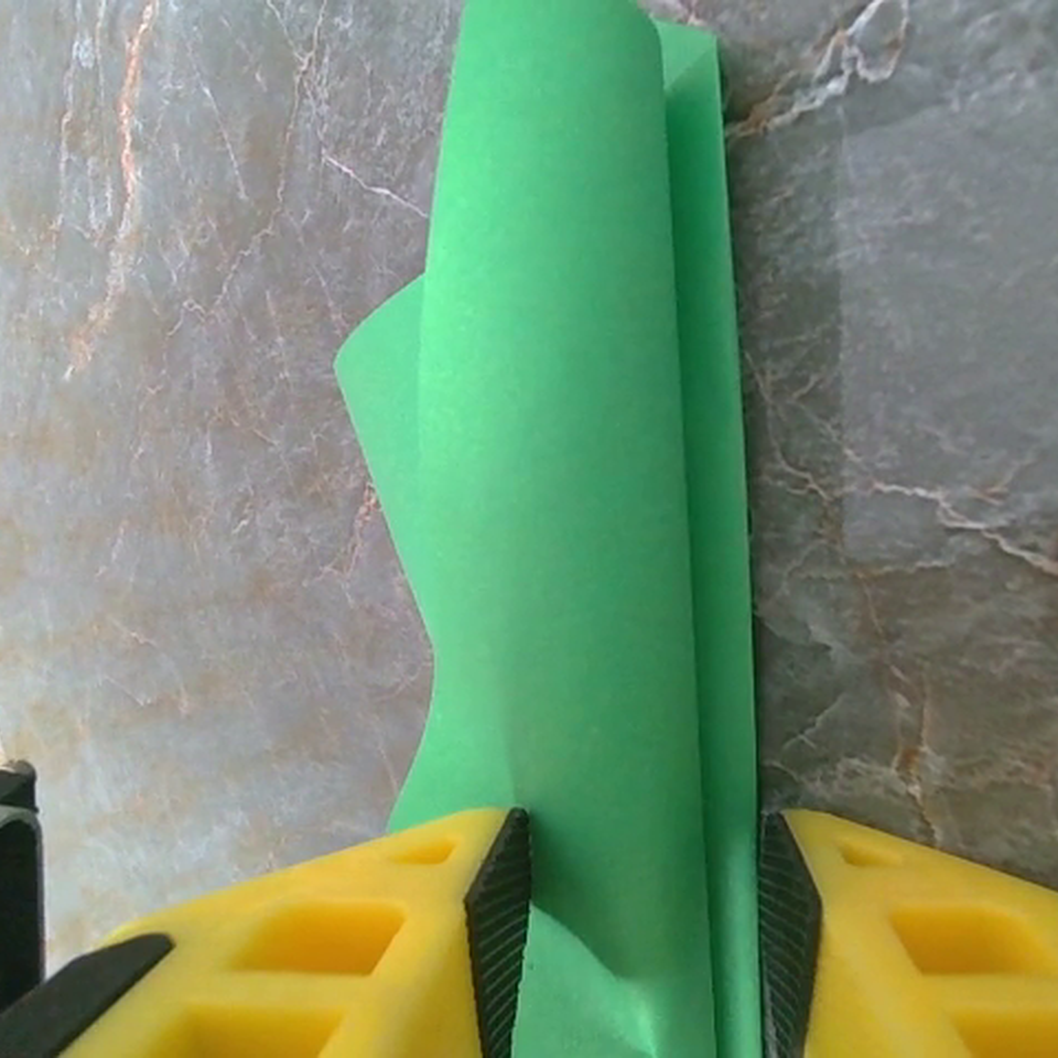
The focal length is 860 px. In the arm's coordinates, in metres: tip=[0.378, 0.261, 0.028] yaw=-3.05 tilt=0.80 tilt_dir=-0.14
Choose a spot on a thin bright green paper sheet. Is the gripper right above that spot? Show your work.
Thin bright green paper sheet: pixel (541, 395)
Going straight down, the gripper lands at: (649, 846)
Gap right in the picture ~ -0.002 m
Gap up in the picture ~ 0.049 m
Picture right, in the arm's axes = (cos(yaw), sin(yaw)) = (cos(-3.05), sin(-3.05)) = (-0.996, -0.091)
Picture up, in the arm's axes = (-sin(yaw), cos(yaw)) = (0.091, -0.996)
Move = gap right * picture right + gap up * picture up = -0.002 * (-0.996, -0.091) + 0.049 * (0.091, -0.996) = (0.006, -0.049) m
New position = tip + move = (0.378, 0.261) + (0.006, -0.049) = (0.384, 0.212) m
Length of the move = sqrt(0.006**2 + (-0.049)**2) = 0.049 m
Lined up (within 0.02 m)? 0.049 >= 0.02, so no
